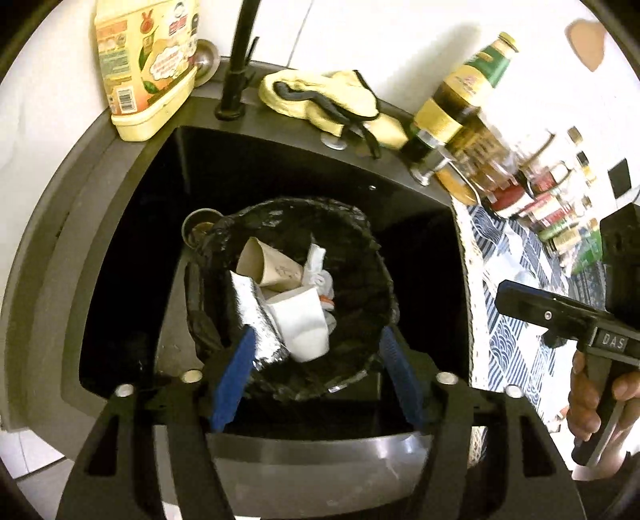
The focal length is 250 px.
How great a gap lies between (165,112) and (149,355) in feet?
1.03

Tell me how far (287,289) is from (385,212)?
0.18 m

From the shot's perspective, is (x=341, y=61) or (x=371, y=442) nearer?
(x=371, y=442)

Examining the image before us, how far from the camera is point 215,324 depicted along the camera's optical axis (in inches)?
8.80

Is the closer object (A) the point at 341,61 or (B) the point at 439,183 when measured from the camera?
(A) the point at 341,61

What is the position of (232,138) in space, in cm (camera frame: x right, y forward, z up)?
(-10.7, 25.4, 15.4)

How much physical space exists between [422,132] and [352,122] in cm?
10.5

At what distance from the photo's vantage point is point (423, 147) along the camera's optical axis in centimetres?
30.8

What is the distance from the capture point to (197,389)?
67 millimetres

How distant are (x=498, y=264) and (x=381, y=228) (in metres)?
0.21

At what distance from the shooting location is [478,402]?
0.06 m

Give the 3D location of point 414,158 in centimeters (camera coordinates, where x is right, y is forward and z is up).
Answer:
(14.1, 32.8, 16.4)

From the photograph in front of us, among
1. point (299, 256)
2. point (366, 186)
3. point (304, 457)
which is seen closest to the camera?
point (304, 457)

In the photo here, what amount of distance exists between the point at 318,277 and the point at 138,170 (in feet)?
0.90

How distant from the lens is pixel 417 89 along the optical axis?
0.29 metres

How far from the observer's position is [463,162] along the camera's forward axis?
11.69 inches

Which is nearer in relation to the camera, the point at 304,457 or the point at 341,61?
the point at 304,457

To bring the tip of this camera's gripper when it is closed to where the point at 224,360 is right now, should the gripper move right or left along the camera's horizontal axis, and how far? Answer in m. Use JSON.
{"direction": "left", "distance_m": 0.038}

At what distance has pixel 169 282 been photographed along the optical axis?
12.83 inches

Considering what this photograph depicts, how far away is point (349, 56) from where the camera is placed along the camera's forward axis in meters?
0.25

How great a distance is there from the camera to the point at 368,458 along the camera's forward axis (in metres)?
0.17

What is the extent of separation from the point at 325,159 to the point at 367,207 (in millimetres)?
102

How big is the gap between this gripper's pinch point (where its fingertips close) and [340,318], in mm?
240

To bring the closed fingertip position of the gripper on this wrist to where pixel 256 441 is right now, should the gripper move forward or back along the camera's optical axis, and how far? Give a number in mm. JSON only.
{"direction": "forward", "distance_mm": 20}

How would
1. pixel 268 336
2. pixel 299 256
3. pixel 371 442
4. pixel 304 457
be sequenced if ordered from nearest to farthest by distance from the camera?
pixel 304 457
pixel 371 442
pixel 268 336
pixel 299 256

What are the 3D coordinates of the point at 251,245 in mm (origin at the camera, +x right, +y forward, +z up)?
(-96, 330, 30)

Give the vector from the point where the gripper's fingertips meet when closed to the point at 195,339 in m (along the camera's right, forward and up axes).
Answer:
(-0.115, 0.068, -0.031)
